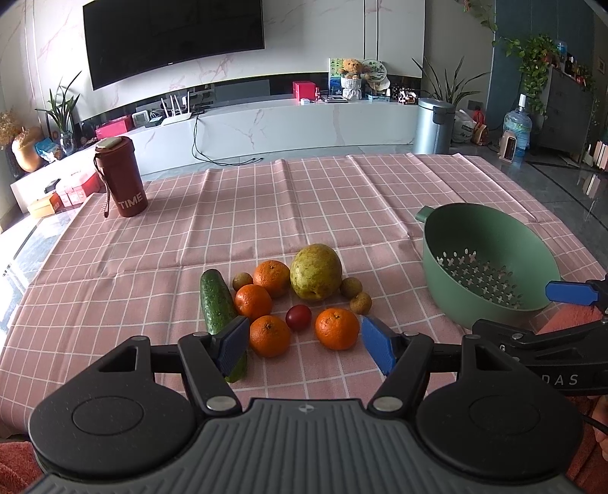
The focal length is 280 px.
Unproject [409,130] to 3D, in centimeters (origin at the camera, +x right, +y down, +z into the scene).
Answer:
(74.3, -88.1, 179.8)

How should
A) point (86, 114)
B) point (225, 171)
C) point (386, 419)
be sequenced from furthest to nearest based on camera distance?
1. point (86, 114)
2. point (225, 171)
3. point (386, 419)

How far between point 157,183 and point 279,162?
0.305 meters

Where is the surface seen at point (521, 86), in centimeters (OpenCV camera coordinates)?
(208.3, -161.7, 176.0)

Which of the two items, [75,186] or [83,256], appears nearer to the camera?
[83,256]

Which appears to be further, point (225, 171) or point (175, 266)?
point (225, 171)

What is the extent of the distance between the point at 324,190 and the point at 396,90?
171.0 cm

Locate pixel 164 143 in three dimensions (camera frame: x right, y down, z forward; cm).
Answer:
(-89.2, -69.9, 154.3)

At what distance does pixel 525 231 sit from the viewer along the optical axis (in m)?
0.314

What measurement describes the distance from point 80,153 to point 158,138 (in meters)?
0.633

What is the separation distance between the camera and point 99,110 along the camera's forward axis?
146.0cm

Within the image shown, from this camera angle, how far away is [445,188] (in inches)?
21.43

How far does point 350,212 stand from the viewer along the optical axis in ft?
1.571

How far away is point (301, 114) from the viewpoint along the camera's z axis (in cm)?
161.8

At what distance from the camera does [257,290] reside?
0.999 ft

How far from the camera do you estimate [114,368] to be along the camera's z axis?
70 millimetres

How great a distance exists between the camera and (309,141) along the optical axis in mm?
1745

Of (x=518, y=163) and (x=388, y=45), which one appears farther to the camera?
(x=518, y=163)

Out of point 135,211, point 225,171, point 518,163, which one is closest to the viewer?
point 135,211

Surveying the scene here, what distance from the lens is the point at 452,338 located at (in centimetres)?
28.5

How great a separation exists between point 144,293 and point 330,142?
167.4 cm

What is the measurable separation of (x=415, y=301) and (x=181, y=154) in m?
1.733

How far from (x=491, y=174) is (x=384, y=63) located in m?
1.568
